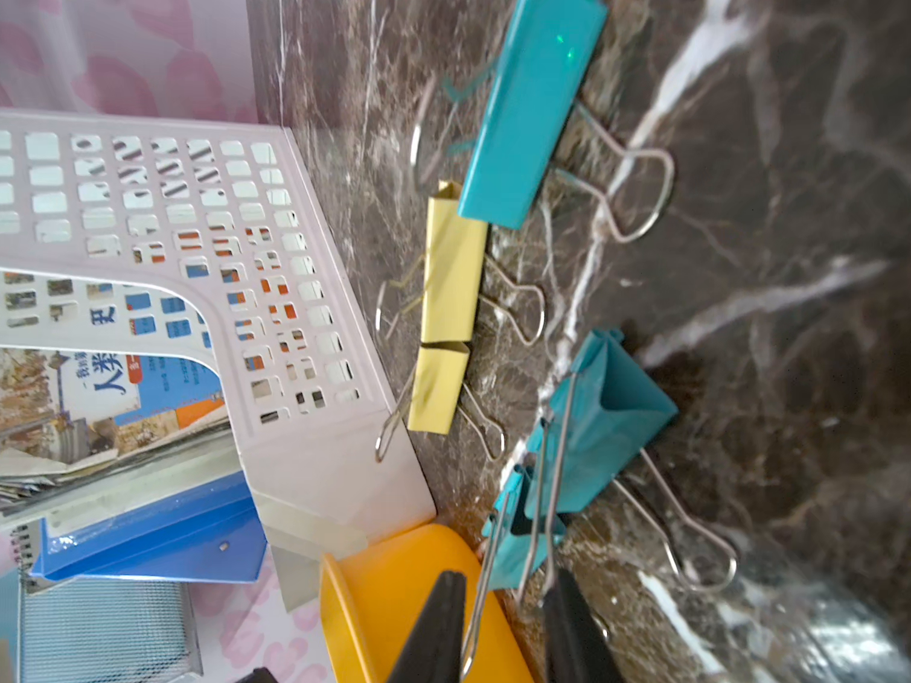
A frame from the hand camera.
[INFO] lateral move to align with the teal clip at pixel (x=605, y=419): 24mm right
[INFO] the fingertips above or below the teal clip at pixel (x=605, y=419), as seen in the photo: below
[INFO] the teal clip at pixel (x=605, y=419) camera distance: 93mm
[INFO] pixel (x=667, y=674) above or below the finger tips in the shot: below
